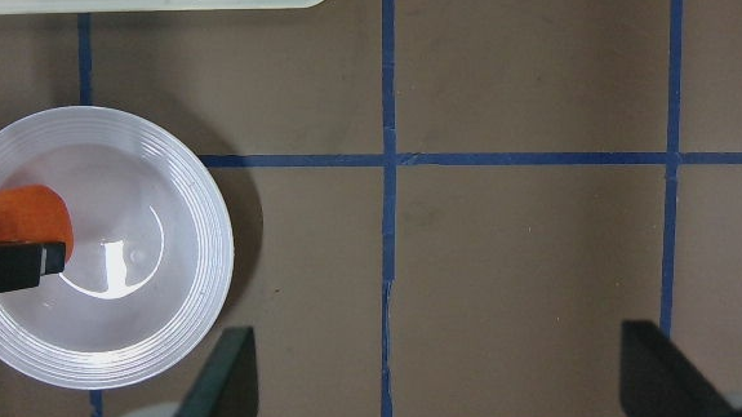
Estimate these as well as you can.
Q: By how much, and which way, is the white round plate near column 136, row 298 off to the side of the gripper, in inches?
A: 9 in left
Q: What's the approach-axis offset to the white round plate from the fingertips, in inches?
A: ~12 in
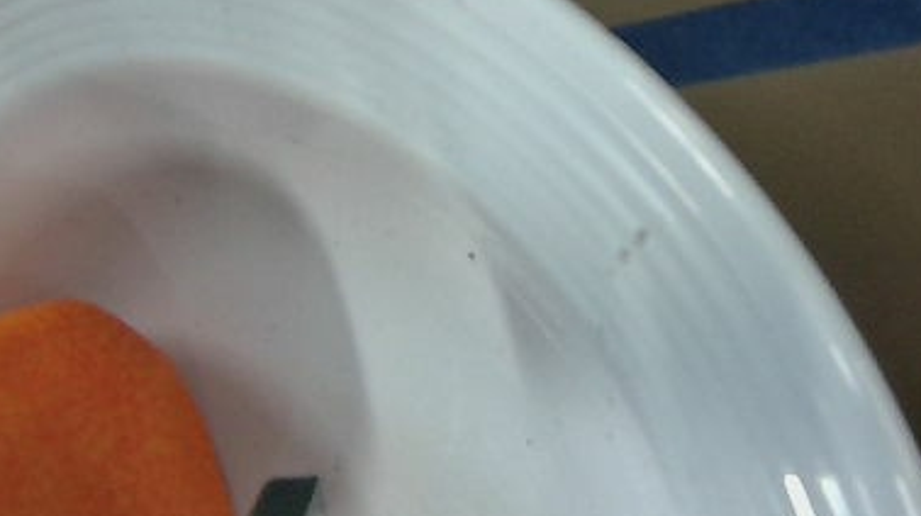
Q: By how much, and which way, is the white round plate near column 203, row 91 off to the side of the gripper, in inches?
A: 2 in left
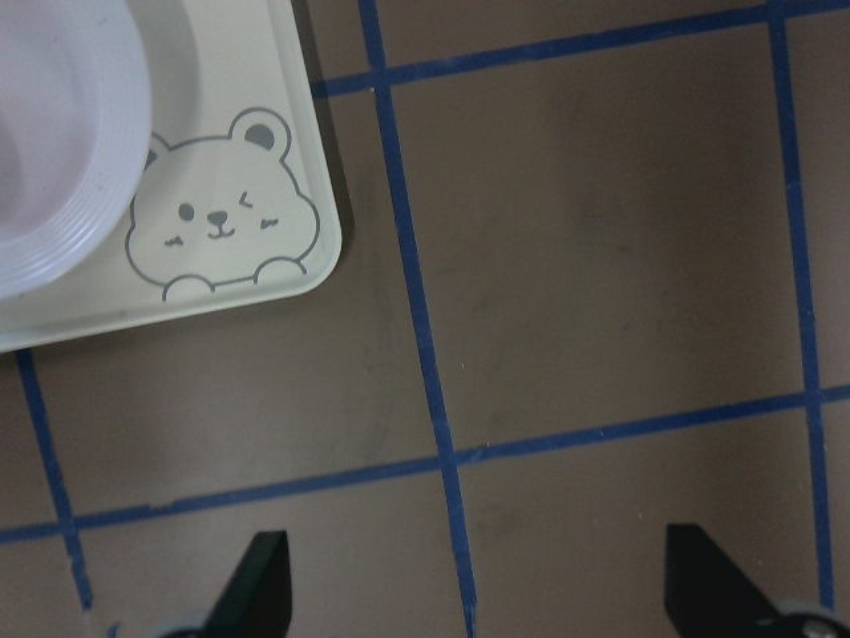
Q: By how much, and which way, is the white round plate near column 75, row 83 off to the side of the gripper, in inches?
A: 8 in left
